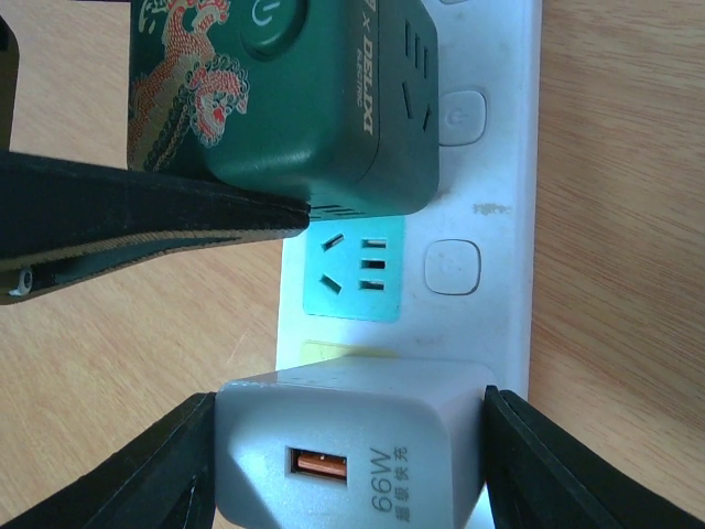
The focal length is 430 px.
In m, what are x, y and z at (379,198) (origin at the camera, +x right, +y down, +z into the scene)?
(0.007, -0.014, 0.099)

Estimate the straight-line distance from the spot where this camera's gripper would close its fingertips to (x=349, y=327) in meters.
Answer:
0.04

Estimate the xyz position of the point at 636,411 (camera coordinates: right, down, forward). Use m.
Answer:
(0.082, 0.043, 0.122)

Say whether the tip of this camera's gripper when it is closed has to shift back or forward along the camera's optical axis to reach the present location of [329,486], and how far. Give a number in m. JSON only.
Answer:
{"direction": "back", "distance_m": 0.020}

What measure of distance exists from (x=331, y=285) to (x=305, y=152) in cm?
6.9

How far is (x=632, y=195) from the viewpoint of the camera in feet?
0.41

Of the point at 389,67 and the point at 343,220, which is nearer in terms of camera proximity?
the point at 389,67

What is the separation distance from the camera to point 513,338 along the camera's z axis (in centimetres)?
11.1

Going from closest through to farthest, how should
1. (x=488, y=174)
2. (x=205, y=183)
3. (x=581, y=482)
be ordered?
(x=581, y=482), (x=205, y=183), (x=488, y=174)

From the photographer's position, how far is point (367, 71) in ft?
0.25

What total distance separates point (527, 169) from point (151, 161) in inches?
3.57

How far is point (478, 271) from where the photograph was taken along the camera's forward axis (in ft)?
0.38

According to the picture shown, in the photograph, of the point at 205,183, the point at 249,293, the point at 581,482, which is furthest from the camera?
the point at 249,293

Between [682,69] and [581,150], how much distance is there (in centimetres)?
3.2

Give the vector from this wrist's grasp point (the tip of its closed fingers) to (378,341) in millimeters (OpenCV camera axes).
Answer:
(8, -10, 32)

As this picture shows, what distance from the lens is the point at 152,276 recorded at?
0.23 m

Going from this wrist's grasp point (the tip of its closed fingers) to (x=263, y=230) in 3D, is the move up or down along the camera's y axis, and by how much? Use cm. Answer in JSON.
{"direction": "up", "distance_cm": 4.0}

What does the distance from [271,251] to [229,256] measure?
25 mm

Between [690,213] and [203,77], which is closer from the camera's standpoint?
[203,77]

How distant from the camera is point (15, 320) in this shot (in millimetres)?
293

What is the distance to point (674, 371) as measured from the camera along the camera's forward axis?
11.8 centimetres

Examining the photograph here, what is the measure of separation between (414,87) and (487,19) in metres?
0.04

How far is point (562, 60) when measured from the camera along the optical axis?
13.6 cm

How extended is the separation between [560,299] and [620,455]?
0.155 ft

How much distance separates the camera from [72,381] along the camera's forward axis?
0.26 m

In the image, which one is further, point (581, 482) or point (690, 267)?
point (690, 267)

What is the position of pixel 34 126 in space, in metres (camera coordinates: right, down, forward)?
(-0.217, -0.093, 0.296)
